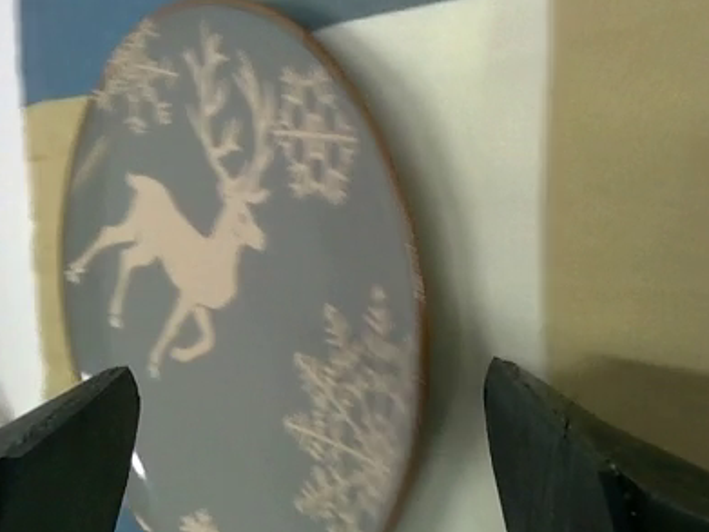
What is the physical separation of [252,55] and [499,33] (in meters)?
0.090

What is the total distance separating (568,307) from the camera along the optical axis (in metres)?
0.167

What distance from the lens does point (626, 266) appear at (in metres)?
0.156

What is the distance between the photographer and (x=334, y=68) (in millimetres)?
204

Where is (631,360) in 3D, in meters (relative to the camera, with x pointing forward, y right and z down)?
(0.156, 0.060, 0.021)

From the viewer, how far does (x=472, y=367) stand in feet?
0.615

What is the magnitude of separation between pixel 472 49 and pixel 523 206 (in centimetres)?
4.2

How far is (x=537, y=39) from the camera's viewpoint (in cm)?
16.9

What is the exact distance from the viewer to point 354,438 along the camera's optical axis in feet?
0.702

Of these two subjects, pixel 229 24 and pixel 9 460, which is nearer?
pixel 9 460

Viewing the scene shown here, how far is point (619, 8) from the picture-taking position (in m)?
0.155

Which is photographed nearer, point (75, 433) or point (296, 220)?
point (75, 433)

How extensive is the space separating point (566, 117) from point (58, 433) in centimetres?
12.4

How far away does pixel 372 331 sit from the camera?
206 mm

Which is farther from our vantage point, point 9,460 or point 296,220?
point 296,220

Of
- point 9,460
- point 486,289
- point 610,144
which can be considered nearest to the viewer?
point 9,460

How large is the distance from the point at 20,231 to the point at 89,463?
352mm

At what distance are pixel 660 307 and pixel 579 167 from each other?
0.117 ft

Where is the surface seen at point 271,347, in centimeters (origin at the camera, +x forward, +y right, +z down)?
(24.7, -2.9, 2.8)

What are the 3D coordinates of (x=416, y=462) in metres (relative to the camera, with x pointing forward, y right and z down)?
(0.198, 0.017, 0.054)

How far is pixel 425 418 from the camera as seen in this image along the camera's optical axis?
19.8cm

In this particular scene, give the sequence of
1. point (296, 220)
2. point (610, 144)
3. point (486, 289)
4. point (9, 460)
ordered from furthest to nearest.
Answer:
point (296, 220) → point (486, 289) → point (610, 144) → point (9, 460)
